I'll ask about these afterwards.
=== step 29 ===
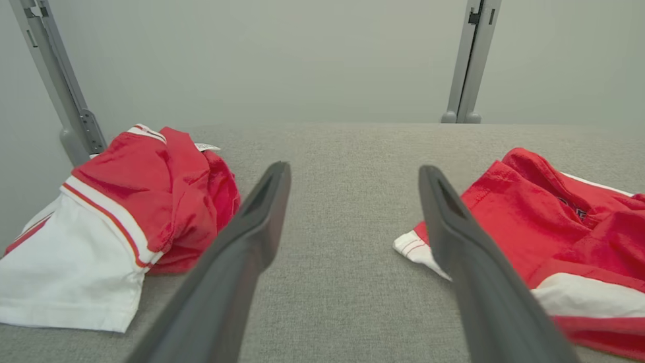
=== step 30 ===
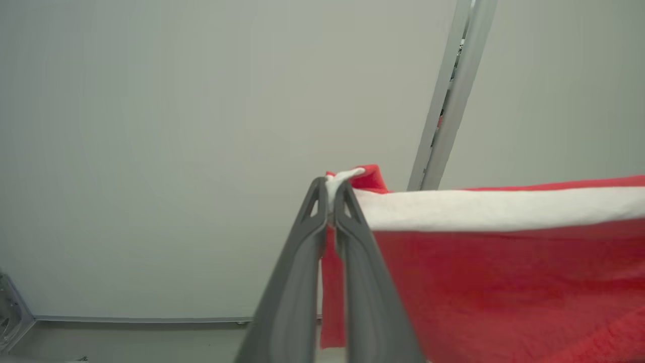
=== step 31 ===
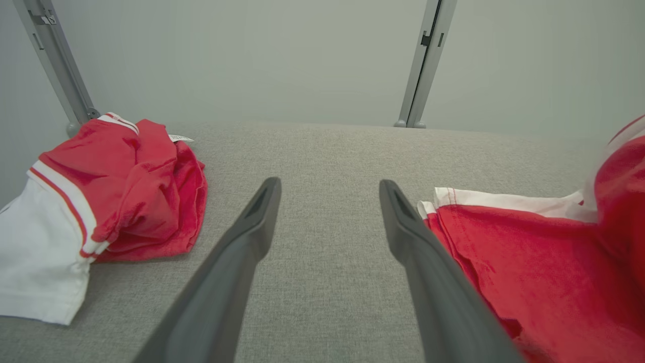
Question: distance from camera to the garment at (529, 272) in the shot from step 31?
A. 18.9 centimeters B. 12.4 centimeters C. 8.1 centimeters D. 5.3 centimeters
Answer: A

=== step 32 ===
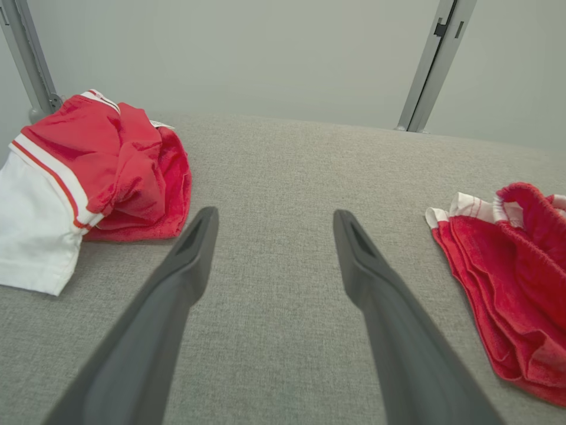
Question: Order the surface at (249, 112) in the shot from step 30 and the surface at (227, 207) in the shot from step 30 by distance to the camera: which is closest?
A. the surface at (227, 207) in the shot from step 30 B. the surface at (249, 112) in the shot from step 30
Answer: B

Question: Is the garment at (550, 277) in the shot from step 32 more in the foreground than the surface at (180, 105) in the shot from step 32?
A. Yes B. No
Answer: A

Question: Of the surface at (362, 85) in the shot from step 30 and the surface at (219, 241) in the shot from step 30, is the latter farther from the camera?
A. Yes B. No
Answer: A

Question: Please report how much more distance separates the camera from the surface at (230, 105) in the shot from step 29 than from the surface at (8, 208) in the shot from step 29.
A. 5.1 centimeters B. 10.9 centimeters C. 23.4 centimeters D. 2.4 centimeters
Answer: C

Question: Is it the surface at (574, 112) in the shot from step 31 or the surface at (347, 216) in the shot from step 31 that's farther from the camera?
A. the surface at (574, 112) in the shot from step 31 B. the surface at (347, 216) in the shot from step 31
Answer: A

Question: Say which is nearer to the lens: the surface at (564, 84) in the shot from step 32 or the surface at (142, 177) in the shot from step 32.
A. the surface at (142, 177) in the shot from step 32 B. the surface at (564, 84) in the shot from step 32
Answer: A

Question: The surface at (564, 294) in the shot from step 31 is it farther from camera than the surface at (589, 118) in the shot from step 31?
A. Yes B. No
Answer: B

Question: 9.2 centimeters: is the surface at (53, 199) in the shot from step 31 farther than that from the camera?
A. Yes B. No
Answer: A

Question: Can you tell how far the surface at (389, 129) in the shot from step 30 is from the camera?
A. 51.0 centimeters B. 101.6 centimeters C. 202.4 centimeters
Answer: A

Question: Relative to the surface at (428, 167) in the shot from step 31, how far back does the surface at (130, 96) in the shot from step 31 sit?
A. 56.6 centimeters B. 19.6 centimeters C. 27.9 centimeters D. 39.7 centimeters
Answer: D

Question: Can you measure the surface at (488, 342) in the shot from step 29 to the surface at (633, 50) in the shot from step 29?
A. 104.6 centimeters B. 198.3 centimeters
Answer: A

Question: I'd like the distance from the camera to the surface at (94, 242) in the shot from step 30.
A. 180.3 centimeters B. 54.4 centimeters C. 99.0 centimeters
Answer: B

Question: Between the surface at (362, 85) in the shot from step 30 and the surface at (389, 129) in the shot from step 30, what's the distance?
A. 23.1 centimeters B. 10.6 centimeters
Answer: B

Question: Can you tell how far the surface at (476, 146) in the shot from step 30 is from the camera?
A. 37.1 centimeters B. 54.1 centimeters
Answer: B

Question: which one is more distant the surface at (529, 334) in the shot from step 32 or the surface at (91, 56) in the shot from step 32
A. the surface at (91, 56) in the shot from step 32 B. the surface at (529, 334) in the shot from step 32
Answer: A

